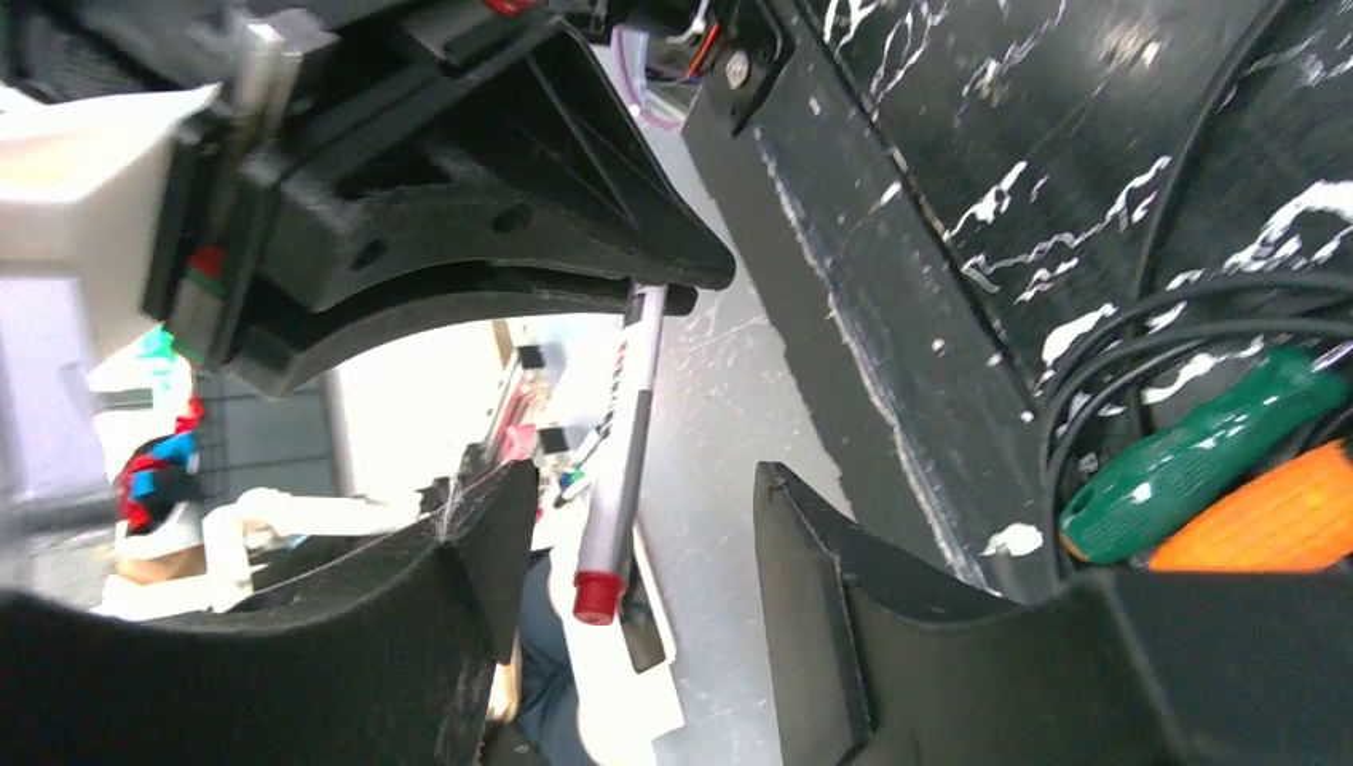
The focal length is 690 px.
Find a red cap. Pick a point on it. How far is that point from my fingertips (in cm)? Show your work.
Where the fingertips would meet: pixel (641, 472), depth ≈ 14.9 cm
Red cap: pixel (599, 586), depth ≈ 13.0 cm
Forward = object depth - fingertip depth = 13.0 - 14.9 = -1.9 cm
Right of the fingertips ≈ -0.7 cm
Down from the fingertips ≈ 1.9 cm
Straight-line distance = sqrt(forward^2 + right^2 + down^2) = sqrt((-1.9)^2 + (-0.7)^2 + 1.9^2) = 2.8 cm
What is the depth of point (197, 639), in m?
0.04
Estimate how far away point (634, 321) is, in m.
0.17
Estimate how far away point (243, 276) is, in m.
0.12
